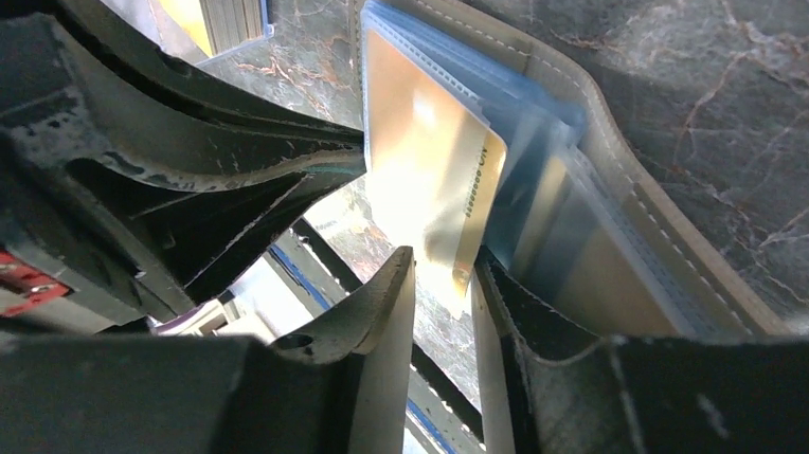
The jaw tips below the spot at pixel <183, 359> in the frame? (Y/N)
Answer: N
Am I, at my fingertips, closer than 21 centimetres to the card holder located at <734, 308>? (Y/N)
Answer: Y
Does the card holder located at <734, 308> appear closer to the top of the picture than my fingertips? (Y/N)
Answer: N
